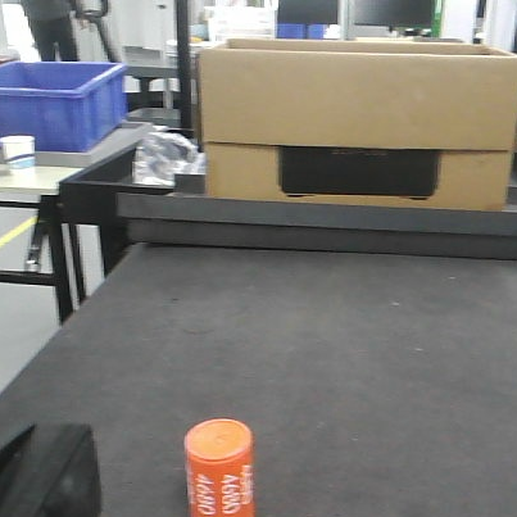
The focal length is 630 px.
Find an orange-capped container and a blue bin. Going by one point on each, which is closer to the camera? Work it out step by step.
Orange-capped container: pixel (217, 443), depth ≈ 44.8 cm
Blue bin: pixel (66, 103), depth ≈ 152.4 cm
Depths: 44.8 < 152.4
Closer to the camera: orange-capped container
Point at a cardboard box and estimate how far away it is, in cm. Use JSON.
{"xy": [394, 125], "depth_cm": 92.3}
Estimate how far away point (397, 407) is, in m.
0.625
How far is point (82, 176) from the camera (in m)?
1.450
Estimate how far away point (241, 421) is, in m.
0.600
